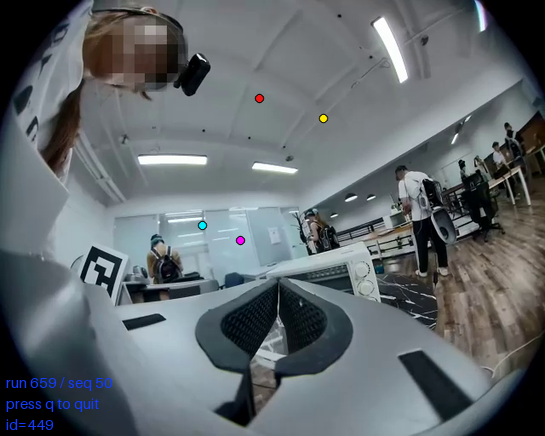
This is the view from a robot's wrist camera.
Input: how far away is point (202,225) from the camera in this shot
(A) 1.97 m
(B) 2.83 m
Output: B
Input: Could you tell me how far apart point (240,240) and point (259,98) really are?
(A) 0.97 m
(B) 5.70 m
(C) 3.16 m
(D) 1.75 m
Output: C
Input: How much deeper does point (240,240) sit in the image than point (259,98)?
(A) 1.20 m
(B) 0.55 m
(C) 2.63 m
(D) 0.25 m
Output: A
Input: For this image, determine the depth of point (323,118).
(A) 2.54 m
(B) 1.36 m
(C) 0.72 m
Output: A
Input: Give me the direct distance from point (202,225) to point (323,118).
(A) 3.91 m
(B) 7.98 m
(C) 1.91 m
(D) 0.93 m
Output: A
